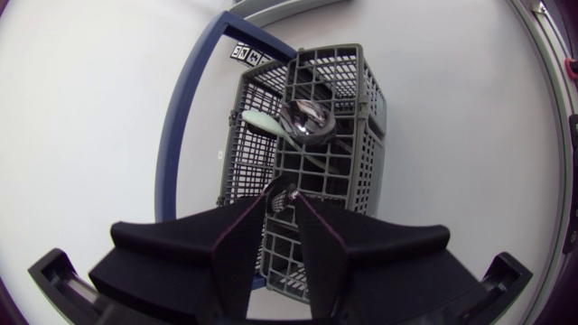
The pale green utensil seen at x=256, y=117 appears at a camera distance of 14.3 cm.
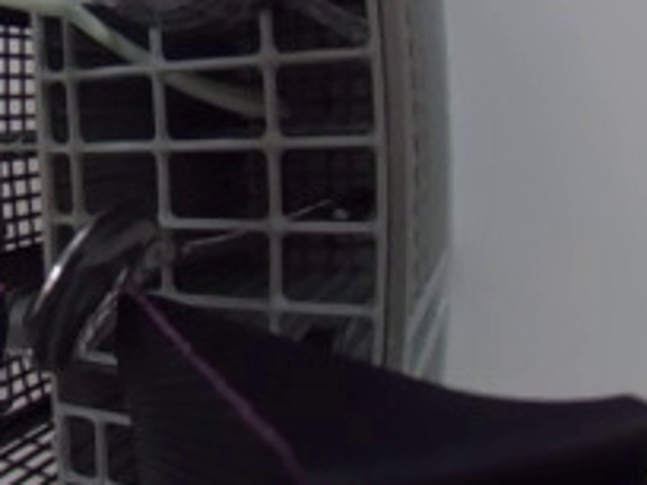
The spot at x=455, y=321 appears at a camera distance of 24.6 cm.
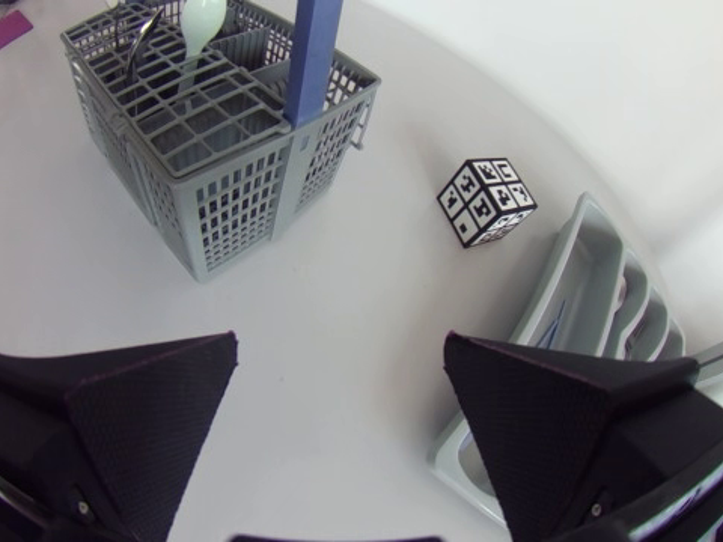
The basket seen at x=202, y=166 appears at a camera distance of 13.0 cm.
